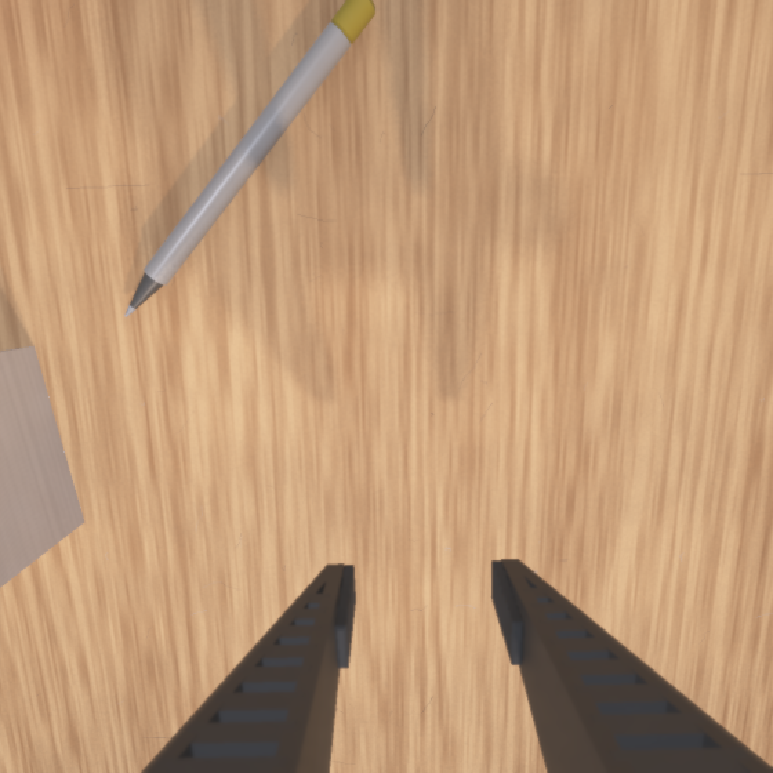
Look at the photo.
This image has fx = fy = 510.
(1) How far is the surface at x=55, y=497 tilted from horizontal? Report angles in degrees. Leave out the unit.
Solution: 90
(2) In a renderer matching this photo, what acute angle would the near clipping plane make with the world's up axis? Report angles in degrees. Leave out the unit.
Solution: 78
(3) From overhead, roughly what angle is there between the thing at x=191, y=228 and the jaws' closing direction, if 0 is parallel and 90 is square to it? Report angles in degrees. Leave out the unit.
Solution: 46
